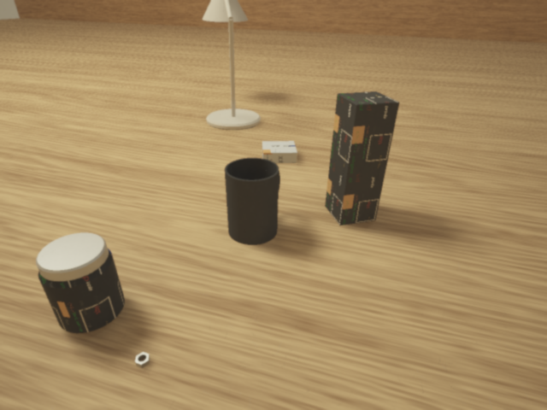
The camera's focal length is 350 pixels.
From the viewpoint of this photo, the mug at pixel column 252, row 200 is 504 mm away.
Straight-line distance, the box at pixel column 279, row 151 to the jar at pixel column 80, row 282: 528 mm.
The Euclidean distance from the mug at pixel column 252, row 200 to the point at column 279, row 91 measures 1001 mm.
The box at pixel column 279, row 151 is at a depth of 801 mm.
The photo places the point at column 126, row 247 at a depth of 536 mm.
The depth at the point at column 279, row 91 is 1399 mm.
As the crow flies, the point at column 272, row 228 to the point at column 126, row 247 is 226 mm.
